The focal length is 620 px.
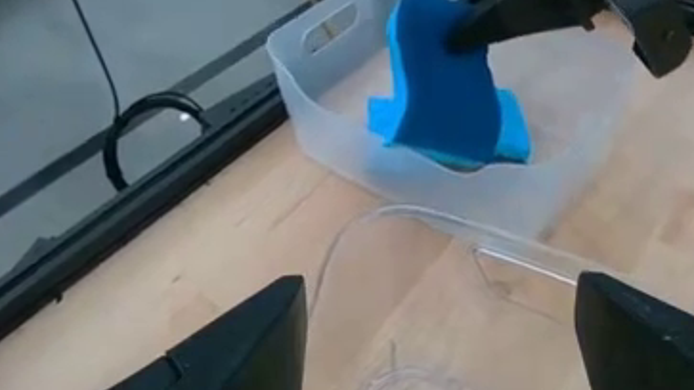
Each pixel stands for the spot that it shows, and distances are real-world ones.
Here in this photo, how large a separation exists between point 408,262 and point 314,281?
5.5cm

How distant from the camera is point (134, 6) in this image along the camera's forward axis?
2253mm

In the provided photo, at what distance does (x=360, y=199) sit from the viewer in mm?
394

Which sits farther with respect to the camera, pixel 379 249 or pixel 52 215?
pixel 52 215

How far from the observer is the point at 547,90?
450 millimetres

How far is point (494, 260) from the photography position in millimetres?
354

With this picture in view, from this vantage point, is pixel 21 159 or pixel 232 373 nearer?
pixel 232 373

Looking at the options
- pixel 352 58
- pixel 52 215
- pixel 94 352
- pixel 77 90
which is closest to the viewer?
pixel 94 352

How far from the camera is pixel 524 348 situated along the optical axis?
315 millimetres

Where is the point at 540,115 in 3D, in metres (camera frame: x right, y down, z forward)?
(0.138, -0.057, 0.435)

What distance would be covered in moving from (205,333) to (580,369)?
0.879 ft

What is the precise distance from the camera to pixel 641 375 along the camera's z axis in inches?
3.21

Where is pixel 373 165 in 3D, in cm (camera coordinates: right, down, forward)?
(1.7, -1.8, 37.2)

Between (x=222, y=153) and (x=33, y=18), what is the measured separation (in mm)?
2185

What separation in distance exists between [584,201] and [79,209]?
143.7 cm

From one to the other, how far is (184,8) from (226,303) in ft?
6.780

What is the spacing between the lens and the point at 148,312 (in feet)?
1.141

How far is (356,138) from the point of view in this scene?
1.201 feet

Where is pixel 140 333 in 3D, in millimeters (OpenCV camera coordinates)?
(-110, 74, 339)

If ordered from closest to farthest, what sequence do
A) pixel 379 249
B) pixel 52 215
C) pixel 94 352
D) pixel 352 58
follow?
pixel 94 352 → pixel 379 249 → pixel 352 58 → pixel 52 215

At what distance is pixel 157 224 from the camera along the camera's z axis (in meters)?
0.392

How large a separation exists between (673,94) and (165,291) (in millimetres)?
379

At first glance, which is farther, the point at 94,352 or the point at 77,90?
the point at 77,90
